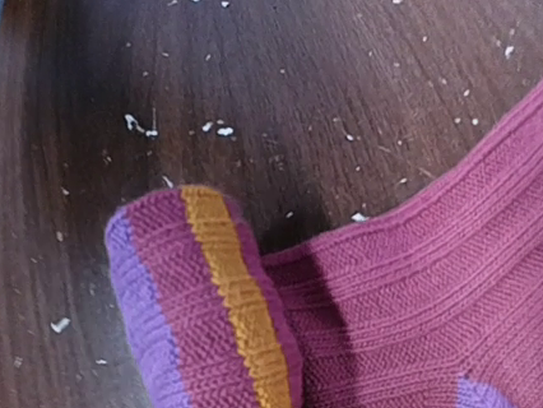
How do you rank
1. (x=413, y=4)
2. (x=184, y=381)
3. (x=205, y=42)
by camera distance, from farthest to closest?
(x=205, y=42) → (x=413, y=4) → (x=184, y=381)

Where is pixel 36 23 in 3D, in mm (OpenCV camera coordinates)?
(-123, -98, 193)

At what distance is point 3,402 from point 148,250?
0.113m

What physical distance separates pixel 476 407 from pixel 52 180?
155 millimetres

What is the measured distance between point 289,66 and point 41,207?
104mm

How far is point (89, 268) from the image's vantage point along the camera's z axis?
13.1cm

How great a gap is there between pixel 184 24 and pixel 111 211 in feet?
0.249

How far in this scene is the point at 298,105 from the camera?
127mm

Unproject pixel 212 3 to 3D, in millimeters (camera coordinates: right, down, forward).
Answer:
(-21, -77, 153)

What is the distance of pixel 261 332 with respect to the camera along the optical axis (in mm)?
74

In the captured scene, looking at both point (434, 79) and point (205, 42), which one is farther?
point (205, 42)

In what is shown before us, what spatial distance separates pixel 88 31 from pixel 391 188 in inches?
5.85

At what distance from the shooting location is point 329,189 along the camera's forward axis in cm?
11.6

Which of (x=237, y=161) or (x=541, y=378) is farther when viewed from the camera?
(x=237, y=161)

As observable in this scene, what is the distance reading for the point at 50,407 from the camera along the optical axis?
0.120m

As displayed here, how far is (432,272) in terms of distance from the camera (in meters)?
0.095

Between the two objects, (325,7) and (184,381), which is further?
(325,7)

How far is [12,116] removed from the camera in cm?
17.3

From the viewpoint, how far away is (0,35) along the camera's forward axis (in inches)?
8.08

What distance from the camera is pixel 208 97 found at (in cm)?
13.8

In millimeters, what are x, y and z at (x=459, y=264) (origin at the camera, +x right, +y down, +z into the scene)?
(44, 14, 94)

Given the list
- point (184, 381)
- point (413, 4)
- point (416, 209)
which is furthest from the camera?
point (413, 4)

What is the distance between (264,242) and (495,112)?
0.243 ft
